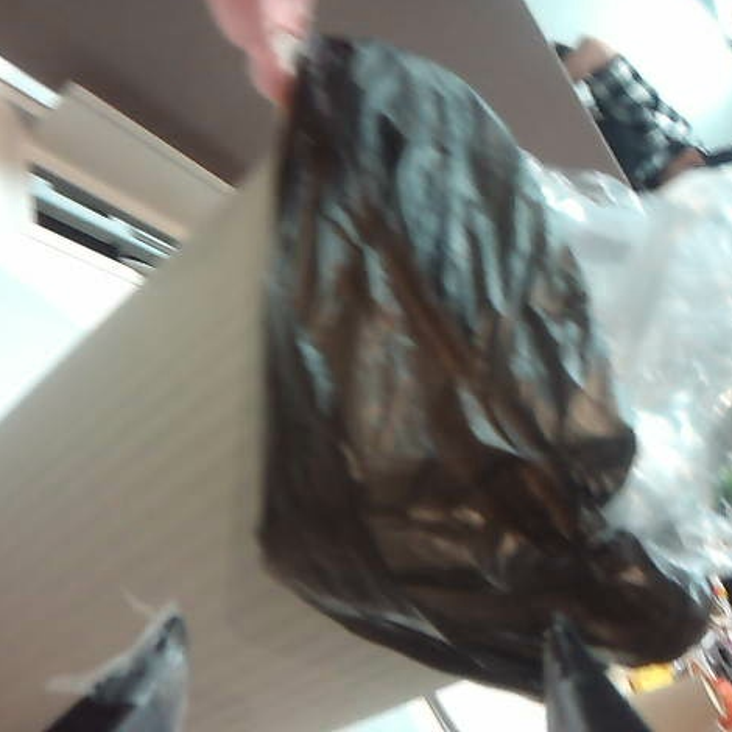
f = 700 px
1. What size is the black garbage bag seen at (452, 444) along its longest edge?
Approximately 17.8 cm.
